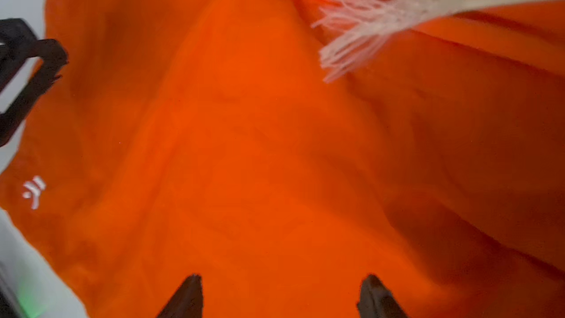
Q1. how much to move the arm left or right and up or down so it lines up with the white drawstring
Tell me briefly.
A1. 4.9cm right and 6.9cm up, then it's aligned.

Q2. Tell me which way, left or right, the TCP should go for the cloth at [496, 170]. Tell me briefly.
A2. Hmm, right.

Q3. If the gripper moves 20cm in the direction it points, is it still short of the white drawstring, or not?
A3. no

Q4. Robot, how far forward along the approach axis is the cloth from your fingertips? Tell me briefly.
A4. That'd be 3.9cm.

